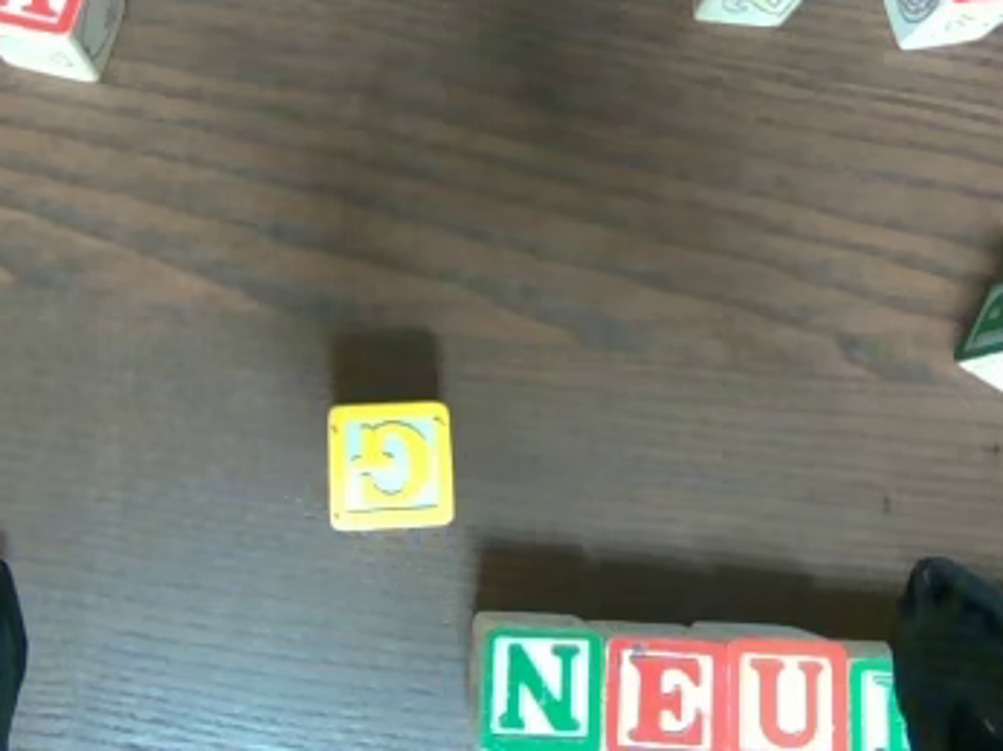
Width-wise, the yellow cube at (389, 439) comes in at 1.2 inches.
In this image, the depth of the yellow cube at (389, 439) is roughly 9.3 inches.
